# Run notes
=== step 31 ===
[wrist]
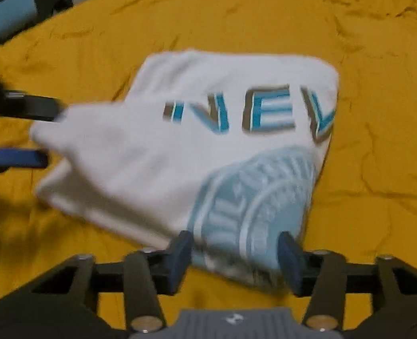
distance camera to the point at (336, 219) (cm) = 24
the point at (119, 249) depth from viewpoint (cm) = 23
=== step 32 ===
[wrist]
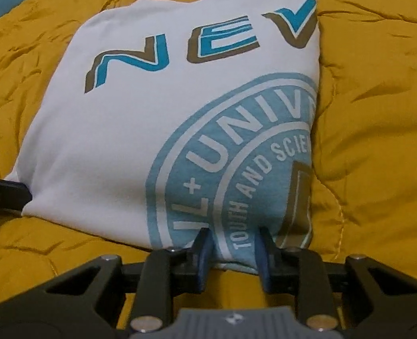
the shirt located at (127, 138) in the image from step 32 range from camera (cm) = 15
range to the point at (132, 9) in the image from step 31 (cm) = 70
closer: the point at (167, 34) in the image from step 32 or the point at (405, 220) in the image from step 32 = point at (405, 220) in the image from step 32
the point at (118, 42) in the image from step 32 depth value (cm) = 24
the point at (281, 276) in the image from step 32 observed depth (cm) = 9
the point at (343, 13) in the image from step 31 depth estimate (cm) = 60
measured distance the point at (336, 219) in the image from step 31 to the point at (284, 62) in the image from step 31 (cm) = 22
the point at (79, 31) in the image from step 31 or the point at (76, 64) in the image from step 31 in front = point at (76, 64) in the image from step 31
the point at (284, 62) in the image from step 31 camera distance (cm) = 35
